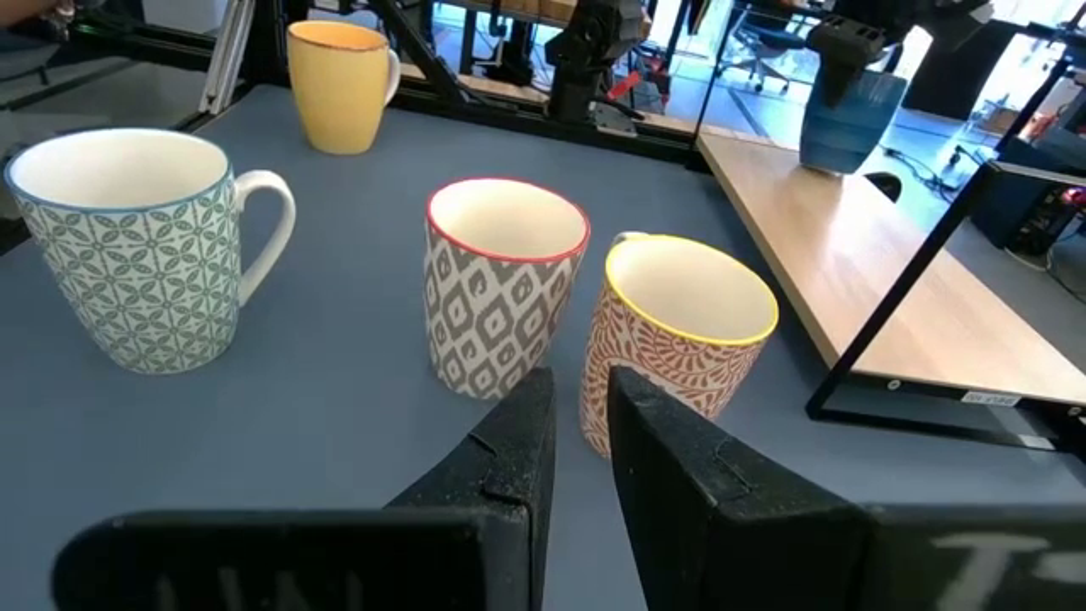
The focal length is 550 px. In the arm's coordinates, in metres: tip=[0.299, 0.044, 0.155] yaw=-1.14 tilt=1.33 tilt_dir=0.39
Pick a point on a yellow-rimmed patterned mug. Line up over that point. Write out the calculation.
Yellow-rimmed patterned mug: pixel (681, 285)
Spot straight below the gripper: below the picture
Gap right in the picture ≈ 0.071 m
Gap up in the picture ≈ 0.159 m
Picture right, in the arm's axes = (cos(yaw), sin(yaw)) = (cos(-1.14), sin(-1.14)) = (0.418, -0.909)
Picture up, in the arm's axes = (-sin(yaw), cos(yaw)) = (0.909, 0.418)
Move = gap right × picture right + gap up × picture up = 0.071 × (0.418, -0.909) + 0.159 × (0.909, 0.418) = (0.174, 0.002) m
Goal = tip + move = (0.299, 0.044) + (0.174, 0.002) = (0.473, 0.046) m
Distance to move = √(0.174² + 0.002²) = 0.174 m
Lined up before the move (within 0.02 m)? 0.174 ≥ 0.02, so no
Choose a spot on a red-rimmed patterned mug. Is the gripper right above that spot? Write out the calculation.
Red-rimmed patterned mug: pixel (506, 229)
Spot straight below the gripper: below the picture
Gap right in the picture ≈ -0.020 m
Gap up in the picture ≈ 0.193 m
Picture right, in the arm's axes = (cos(yaw), sin(yaw)) = (cos(-1.14), sin(-1.14)) = (0.418, -0.909)
Picture up, in the arm's axes = (-sin(yaw), cos(yaw)) = (0.909, 0.418)
Move = gap right × picture right + gap up × picture up = -0.020 × (0.418, -0.909) + 0.193 × (0.909, 0.418) = (0.167, 0.099) m
Goal = tip + move = (0.299, 0.044) + (0.167, 0.099) = (0.466, 0.143) m
Distance to move = √(0.167² + 0.099²) = 0.194 m
Lined up (within 0.02 m)? 0.194 ≥ 0.02, so no
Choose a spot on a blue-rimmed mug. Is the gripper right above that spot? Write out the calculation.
Blue-rimmed mug: pixel (129, 194)
Spot straight below the gripper: below the picture
Gap right in the picture ≈ -0.207 m
Gap up in the picture ≈ 0.175 m
Picture right, in the arm's axes = (cos(yaw), sin(yaw)) = (cos(-1.14), sin(-1.14)) = (0.418, -0.909)
Picture up, in the arm's axes = (-sin(yaw), cos(yaw)) = (0.909, 0.418)
Move = gap right × picture right + gap up × picture up = -0.207 × (0.418, -0.909) + 0.175 × (0.909, 0.418) = (0.073, 0.261) m
Goal = tip + move = (0.299, 0.044) + (0.073, 0.261) = (0.372, 0.305) m
Distance to move = √(0.073² + 0.261²) = 0.271 m
Lined up (within 0.02 m)? 0.271 ≥ 0.02, so no
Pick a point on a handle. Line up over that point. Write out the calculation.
Handle: pixel (258, 179)
Spot straight below the gripper: below the picture
Gap right in the picture ≈ -0.146 m
Gap up in the picture ≈ 0.183 m
Picture right, in the arm's axes = (cos(yaw), sin(yaw)) = (cos(-1.14), sin(-1.14)) = (0.418, -0.909)
Picture up, in the arm's axes = (-sin(yaw), cos(yaw)) = (0.909, 0.418)
Move = gap right × picture right + gap up × picture up = -0.146 × (0.418, -0.909) + 0.183 × (0.909, 0.418) = (0.105, 0.209) m
Goal = tip + move = (0.299, 0.044) + (0.105, 0.209) = (0.404, 0.253) m
Distance to move = √(0.105² + 0.209²) = 0.234 m
Lined up before the move (within 0.02 m)? 0.234 ≥ 0.02, so no
